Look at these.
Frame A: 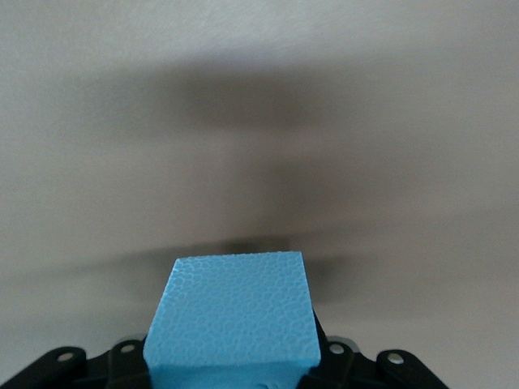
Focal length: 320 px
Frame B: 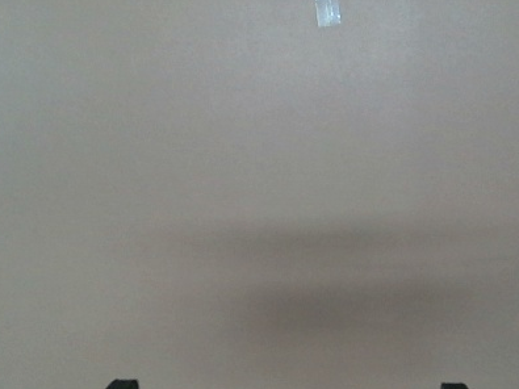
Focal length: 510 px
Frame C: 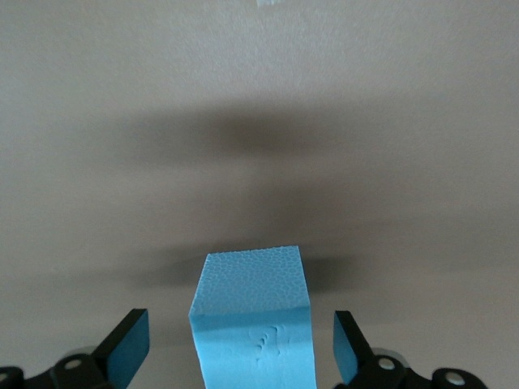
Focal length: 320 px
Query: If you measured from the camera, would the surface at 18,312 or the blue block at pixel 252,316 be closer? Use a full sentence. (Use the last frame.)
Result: Comparing the surface at 18,312 and the blue block at pixel 252,316, the smaller distance from the camera belongs to the blue block at pixel 252,316.
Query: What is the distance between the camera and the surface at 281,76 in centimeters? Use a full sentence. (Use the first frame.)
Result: The camera is separated from the surface at 281,76 by 13.3 cm.
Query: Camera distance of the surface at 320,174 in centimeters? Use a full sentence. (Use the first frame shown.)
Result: Looking through the camera, the surface at 320,174 is about 15.3 cm away.
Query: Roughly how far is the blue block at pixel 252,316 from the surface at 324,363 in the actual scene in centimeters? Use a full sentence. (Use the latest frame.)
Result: As the crow flies, the blue block at pixel 252,316 to the surface at 324,363 is 12.2 cm.
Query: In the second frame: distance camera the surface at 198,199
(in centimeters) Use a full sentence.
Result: As far as I can tell, the surface at 198,199 is 58.6 cm from the camera.
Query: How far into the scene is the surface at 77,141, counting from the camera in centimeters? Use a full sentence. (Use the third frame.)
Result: The depth of the surface at 77,141 is 16.9 cm.
